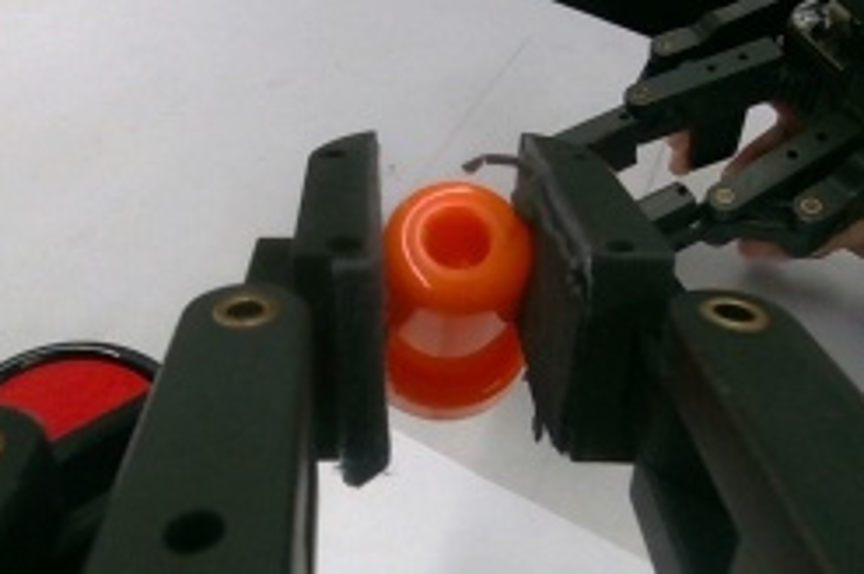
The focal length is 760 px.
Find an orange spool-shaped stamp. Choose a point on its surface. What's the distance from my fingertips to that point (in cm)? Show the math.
Where the fingertips would meet: at (428, 240), depth ≈ 10.8 cm
Orange spool-shaped stamp: at (459, 250), depth ≈ 10.1 cm
Forward = object depth - fingertip depth = 10.1 - 10.8 = -0.7 cm
Right of the fingertips ≈ 0.4 cm
Down from the fingertips ≈ 0.2 cm
Distance = sqrt(forward^2 + right^2 + down^2) = sqrt((-0.7)^2 + 0.4^2 + 0.2^2) = 0.8 cm
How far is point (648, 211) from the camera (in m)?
0.215
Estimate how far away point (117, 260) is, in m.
0.265
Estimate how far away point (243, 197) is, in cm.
30.0
